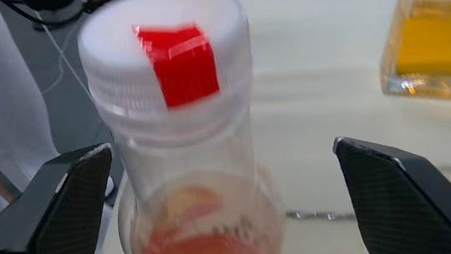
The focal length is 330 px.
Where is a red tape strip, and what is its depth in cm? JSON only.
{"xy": [180, 55], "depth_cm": 5.8}
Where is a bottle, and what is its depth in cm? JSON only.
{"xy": [422, 62], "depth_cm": 29.6}
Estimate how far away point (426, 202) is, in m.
0.064
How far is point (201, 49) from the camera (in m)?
0.059
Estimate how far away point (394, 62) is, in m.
0.308
